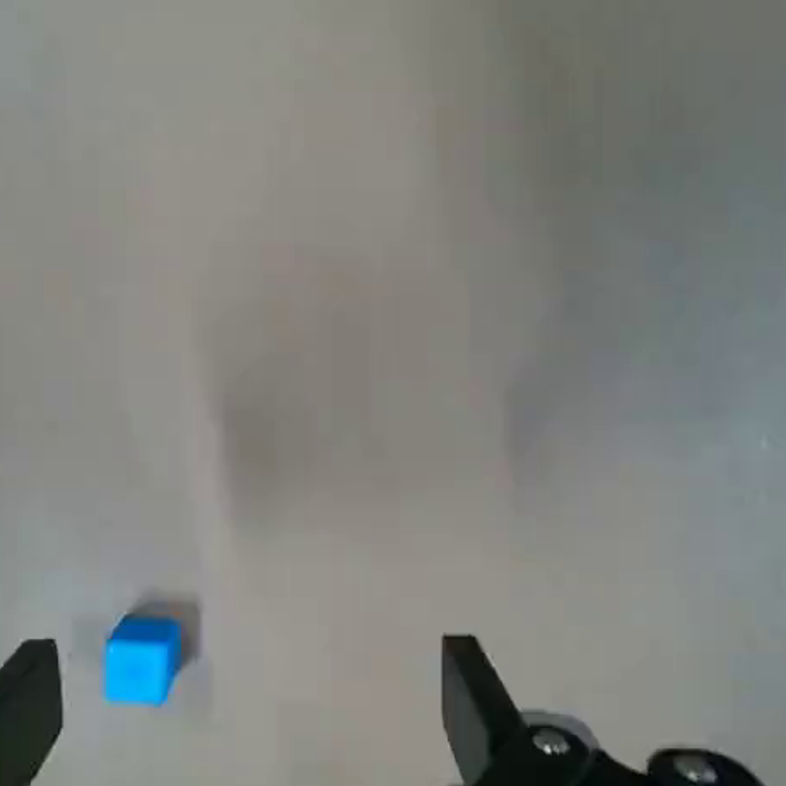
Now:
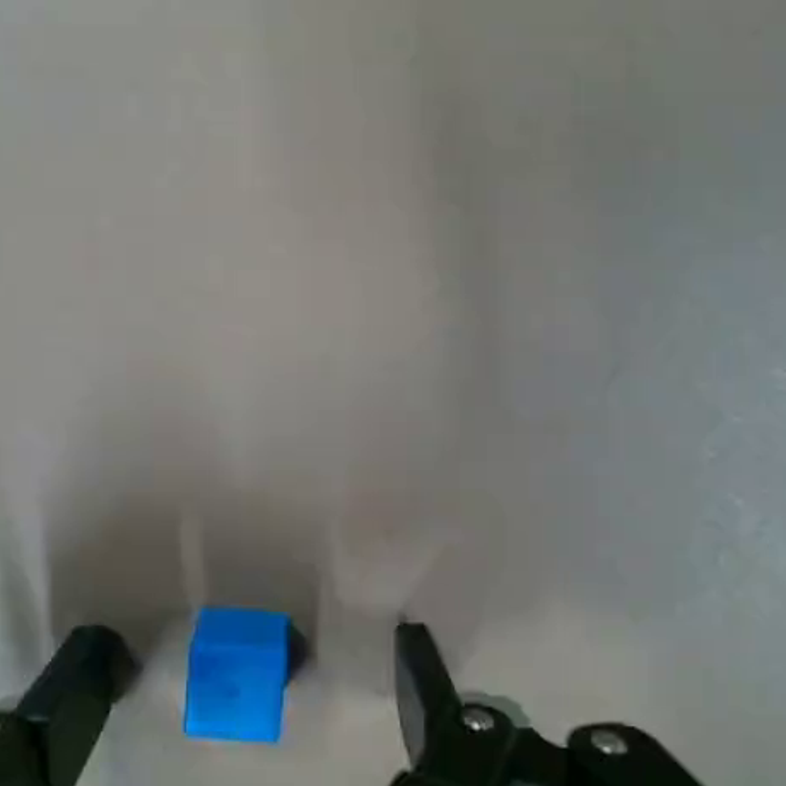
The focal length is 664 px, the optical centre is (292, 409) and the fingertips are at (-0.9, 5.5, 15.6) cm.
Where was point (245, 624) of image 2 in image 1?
[143, 629]
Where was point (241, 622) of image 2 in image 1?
[141, 628]
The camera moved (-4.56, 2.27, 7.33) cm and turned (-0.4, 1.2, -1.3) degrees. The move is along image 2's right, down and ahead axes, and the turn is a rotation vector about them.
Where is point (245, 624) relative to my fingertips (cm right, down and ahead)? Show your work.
Same point in image 1: (143, 629)
Lens distortion: small
Without the rotation = (143, 629) rotated by (0.4, -1.2, 1.3) degrees = (124, 621)
Shift in x = 124 - 245 = -121 px
Pixels from centre = 124 - 292 = -168 px
Depth = (focal length × move right - pixels from centre × move ahead) / shift = (664 × (-4.56) - (-168) × 7.33) / (-121) = (-3027.84 - (-1231.44)) / (-121) = -1796.4 / (-121) = 14.8 cm
Right of the camera = (x - centre x) × depth / focal length = (245 - 292) × 14.8 / 664 = -1.0 cm
Down from the camera = (y - centre y) × depth / focal length = (624 - 409) × 14.8 / 664 = 4.8 cm
Offset = (right, down, depth) - fingertips = (-1.0, 4.8, 14.8) - (-0.9, 5.5, 15.6) = (-0.1, -0.7, -0.8) cm
Between the fingers? yes
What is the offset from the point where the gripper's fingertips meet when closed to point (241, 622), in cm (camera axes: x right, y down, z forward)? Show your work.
Same point in image 1: (141, 628)
Lens distortion: small
Without the rotation = (141, 628) rotated by (0.4, -1.2, 1.3) degrees = (122, 620)
Shift in x = 122 - 241 = -119 px
Pixels from centre = 122 - 292 = -170 px
Depth = (focal length × move right - pixels from centre × move ahead) / shift = (664 × (-4.56) - (-170) × 7.33) / (-119) = (-3027.84 - (-1246.1)) / (-119) = -1781.74 / (-119) = 15.0 cm
Right of the camera = (x - centre x) × depth / focal length = (241 - 292) × 15.0 / 664 = -1.2 cm
Down from the camera = (y - centre y) × depth / focal length = (622 - 409) × 15.0 / 664 = 4.8 cm
Offset = (right, down, depth) - fingertips = (-1.2, 4.8, 15.0) - (-0.9, 5.5, 15.6) = (-0.3, -0.7, -0.6) cm
Between the fingers? yes
